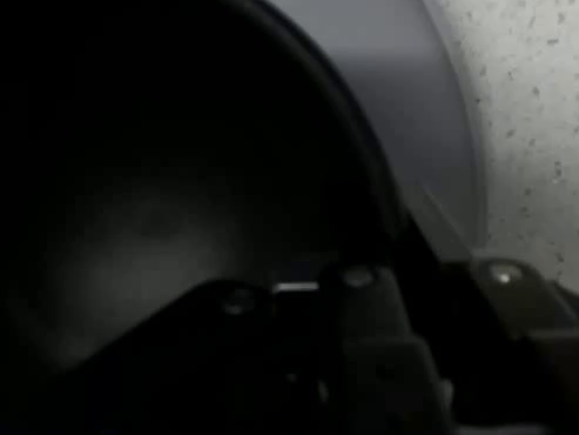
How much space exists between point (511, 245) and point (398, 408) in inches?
7.73

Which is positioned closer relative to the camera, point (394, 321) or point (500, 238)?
point (394, 321)

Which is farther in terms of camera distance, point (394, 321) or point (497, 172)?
point (497, 172)

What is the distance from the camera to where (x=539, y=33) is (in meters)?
0.265

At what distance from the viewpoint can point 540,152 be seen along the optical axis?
0.903ft

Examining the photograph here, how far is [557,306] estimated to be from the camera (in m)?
0.128

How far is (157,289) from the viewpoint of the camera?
212mm

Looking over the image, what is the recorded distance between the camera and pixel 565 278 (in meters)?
0.288

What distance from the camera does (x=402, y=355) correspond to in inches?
4.15

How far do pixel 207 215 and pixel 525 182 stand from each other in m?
0.118

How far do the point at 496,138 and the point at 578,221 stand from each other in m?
0.039

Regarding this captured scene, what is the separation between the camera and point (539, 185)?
27.8cm

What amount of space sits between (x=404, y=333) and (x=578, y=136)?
0.593 feet

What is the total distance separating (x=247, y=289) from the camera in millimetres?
125

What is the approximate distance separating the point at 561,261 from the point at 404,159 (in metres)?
0.065

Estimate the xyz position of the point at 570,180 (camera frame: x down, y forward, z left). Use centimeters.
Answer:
(-1.2, 27.9, -8.8)

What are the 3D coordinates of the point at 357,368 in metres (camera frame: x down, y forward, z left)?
(0.018, 0.103, -0.008)

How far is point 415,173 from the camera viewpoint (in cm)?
26.7

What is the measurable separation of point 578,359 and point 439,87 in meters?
0.163

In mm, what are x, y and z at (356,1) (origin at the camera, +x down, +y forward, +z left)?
(-63, 251, -19)
